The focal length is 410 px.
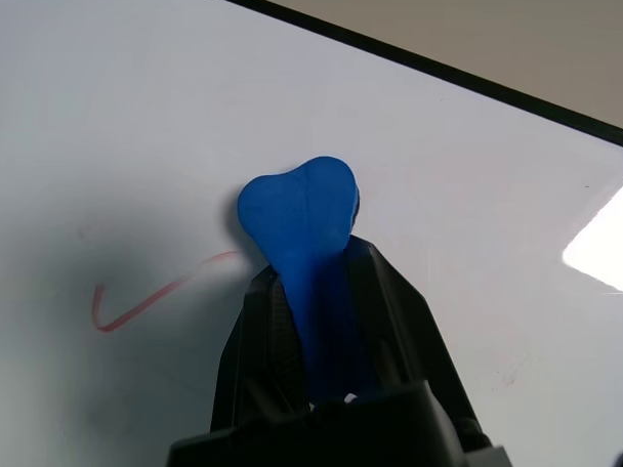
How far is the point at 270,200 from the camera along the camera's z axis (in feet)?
0.43

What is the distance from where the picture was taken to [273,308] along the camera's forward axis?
0.11m

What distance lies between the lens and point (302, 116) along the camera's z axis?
0.510 feet

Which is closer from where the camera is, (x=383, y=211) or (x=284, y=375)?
(x=284, y=375)

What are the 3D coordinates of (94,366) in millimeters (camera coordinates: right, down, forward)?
(-84, 51, 154)

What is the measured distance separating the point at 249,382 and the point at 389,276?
0.147 ft

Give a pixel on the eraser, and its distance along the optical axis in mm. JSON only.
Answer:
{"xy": [301, 218], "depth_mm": 127}

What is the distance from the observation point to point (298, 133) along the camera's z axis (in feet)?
0.51

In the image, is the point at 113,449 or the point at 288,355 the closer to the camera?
the point at 288,355

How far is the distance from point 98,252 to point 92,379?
0.05m

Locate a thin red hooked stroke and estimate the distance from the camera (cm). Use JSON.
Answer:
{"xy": [147, 303], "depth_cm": 15.4}

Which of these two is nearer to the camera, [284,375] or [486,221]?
[284,375]

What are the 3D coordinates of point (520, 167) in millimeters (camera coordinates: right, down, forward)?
(75, -24, 146)

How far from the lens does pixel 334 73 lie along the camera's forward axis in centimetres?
15.6

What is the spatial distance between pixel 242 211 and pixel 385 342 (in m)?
0.07

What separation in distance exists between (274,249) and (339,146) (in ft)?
0.17

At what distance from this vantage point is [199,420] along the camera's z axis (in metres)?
0.15

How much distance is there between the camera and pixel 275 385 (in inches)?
3.46

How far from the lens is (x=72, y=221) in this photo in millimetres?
158
